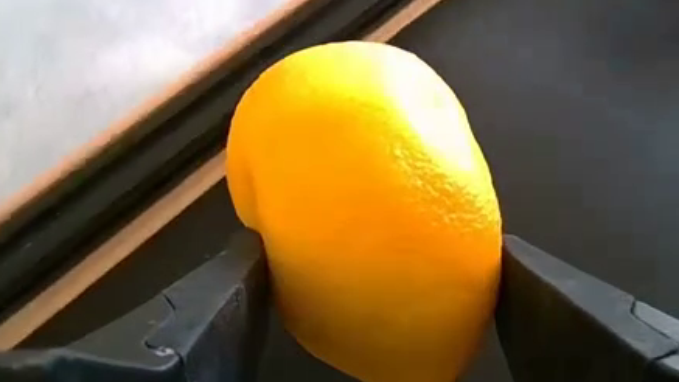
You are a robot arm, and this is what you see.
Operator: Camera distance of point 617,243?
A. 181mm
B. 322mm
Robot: A.
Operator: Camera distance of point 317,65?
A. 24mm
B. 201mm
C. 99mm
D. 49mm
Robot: C.
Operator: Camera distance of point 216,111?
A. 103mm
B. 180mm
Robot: B.
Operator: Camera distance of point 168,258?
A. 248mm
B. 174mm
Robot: B.
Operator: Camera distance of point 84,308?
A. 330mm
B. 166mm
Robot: B.
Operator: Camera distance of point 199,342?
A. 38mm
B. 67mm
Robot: B.
